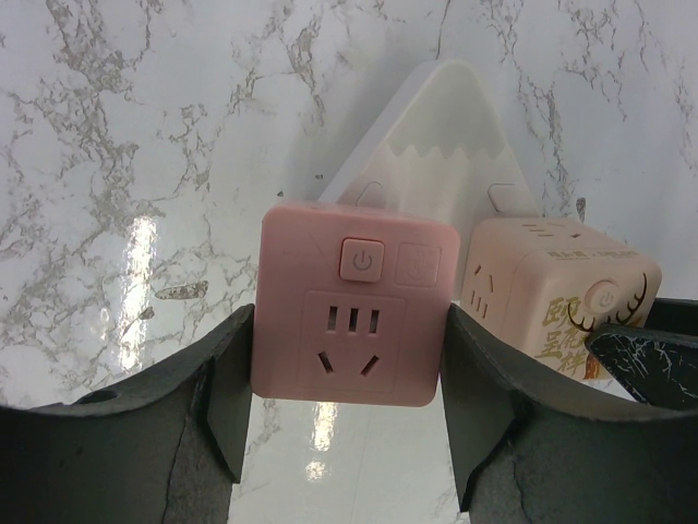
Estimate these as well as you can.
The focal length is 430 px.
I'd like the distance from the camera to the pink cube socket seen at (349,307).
around 12.7 centimeters

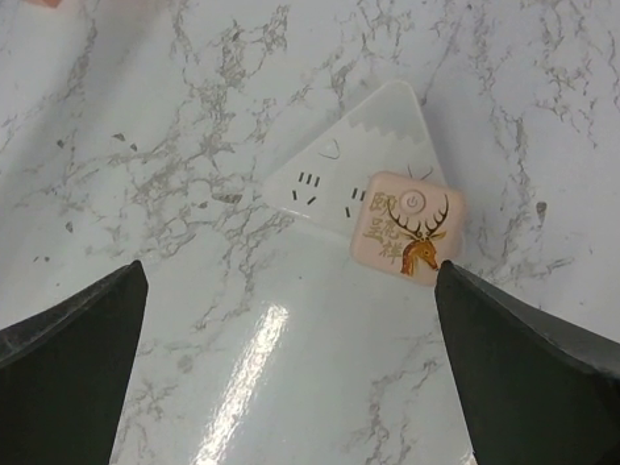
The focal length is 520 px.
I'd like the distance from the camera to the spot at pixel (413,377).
around 36.1 centimeters

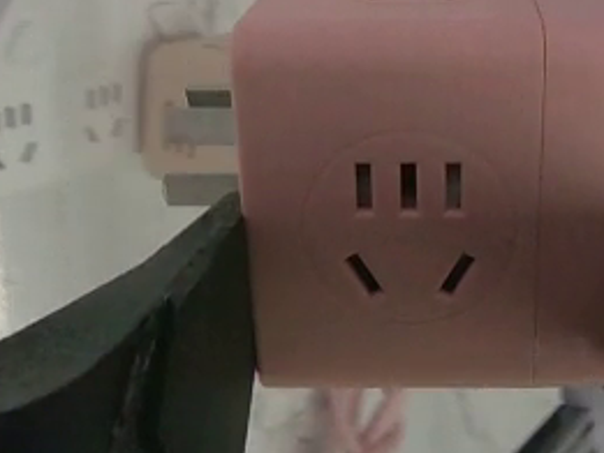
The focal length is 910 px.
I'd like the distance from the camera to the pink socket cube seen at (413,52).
around 11.8 centimeters

